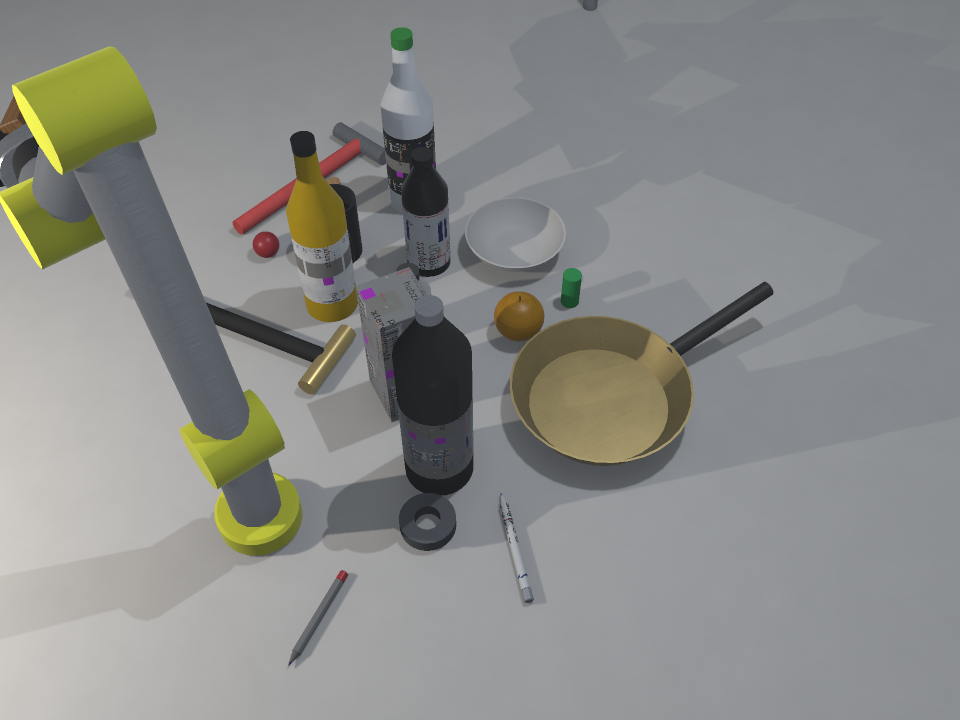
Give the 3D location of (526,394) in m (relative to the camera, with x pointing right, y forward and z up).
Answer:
(0.062, 1.324, -0.046)

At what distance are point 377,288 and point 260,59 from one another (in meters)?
0.82

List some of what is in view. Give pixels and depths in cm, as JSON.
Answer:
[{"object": "pan", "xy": [611, 384], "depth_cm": 134.3}]

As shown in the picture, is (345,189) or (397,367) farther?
(345,189)

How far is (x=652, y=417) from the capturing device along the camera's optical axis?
1309mm

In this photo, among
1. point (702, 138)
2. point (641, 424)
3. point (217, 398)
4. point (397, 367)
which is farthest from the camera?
point (702, 138)

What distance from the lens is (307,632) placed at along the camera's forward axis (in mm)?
1118

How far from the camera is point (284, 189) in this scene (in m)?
1.56

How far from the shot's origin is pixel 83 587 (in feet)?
3.82

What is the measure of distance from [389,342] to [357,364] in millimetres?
198

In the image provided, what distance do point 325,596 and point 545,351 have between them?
44.6 centimetres

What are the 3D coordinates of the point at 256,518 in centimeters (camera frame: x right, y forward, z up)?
(-26.3, 115.9, -18.6)

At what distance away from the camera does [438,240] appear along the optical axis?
1.42m

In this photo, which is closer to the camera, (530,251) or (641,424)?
(641,424)

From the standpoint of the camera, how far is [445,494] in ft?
4.07

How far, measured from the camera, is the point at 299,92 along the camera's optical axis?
5.745 feet

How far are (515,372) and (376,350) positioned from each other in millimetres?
197

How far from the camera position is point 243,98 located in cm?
174.1
